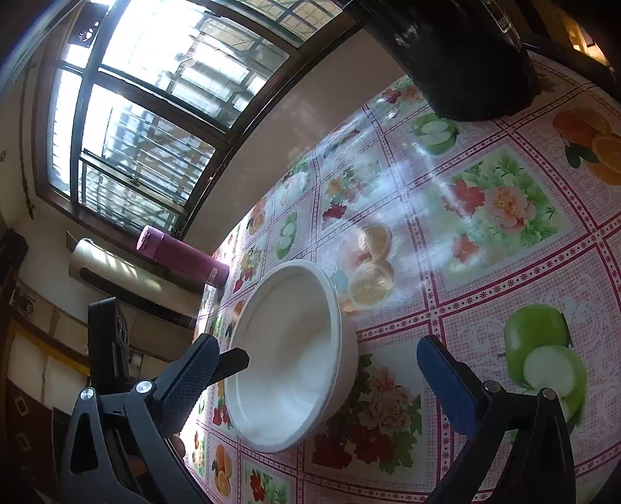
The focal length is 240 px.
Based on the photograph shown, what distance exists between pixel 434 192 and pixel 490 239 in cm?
7.0

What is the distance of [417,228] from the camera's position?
17.8cm

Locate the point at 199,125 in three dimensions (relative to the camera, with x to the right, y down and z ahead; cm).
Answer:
(-64.1, -77.6, 102.6)

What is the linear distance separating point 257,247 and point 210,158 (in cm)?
111.9

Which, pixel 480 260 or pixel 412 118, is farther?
pixel 412 118

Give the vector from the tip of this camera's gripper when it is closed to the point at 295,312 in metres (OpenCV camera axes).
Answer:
(-0.020, 0.004, 0.082)

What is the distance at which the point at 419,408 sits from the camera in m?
0.12

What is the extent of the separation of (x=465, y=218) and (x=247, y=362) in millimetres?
203

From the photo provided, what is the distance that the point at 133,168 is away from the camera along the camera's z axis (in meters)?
1.18

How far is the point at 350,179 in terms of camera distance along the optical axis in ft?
0.94

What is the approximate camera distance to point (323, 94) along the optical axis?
31.99 inches

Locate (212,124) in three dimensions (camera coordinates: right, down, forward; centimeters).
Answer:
(-57.2, -78.0, 104.5)

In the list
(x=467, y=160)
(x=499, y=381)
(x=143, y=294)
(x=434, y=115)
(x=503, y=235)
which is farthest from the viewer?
(x=143, y=294)

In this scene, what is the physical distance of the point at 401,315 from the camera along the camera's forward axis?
0.16 meters

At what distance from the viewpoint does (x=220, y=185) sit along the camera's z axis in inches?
47.61

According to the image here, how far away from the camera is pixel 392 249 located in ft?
0.62

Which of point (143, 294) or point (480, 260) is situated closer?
point (480, 260)

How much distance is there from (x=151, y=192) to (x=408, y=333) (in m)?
1.81

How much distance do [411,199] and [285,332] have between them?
16.9cm

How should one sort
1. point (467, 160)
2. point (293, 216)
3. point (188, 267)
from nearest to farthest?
1. point (467, 160)
2. point (293, 216)
3. point (188, 267)

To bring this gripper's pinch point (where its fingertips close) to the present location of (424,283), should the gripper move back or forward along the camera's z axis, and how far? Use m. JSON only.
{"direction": "forward", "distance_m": 0.025}

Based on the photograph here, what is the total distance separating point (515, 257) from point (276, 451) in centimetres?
18.4

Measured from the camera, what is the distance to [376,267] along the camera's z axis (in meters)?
0.20

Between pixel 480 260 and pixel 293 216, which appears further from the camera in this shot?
pixel 293 216

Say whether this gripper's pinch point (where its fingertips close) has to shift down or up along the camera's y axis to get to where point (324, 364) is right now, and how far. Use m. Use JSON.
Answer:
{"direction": "down", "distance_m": 0.045}

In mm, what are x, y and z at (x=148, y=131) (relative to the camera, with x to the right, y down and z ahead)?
(-1010, -818, 996)

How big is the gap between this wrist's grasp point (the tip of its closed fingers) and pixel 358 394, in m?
0.07
